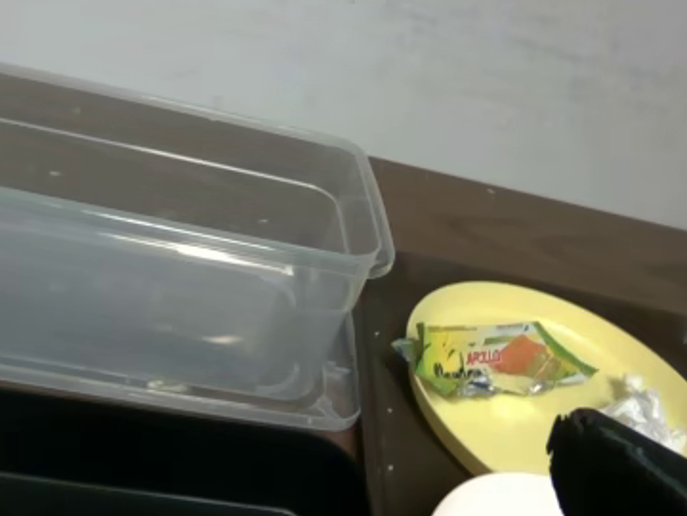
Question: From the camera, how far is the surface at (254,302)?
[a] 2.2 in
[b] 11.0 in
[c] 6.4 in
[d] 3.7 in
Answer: b

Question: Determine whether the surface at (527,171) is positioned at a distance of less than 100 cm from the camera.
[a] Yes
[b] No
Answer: a

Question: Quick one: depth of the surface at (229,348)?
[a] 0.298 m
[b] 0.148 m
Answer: a

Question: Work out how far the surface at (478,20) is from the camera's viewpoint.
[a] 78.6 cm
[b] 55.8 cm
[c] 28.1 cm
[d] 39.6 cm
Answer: b

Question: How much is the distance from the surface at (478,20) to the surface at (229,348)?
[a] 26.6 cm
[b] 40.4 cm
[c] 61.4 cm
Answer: b

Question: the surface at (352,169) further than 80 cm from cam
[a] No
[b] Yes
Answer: a

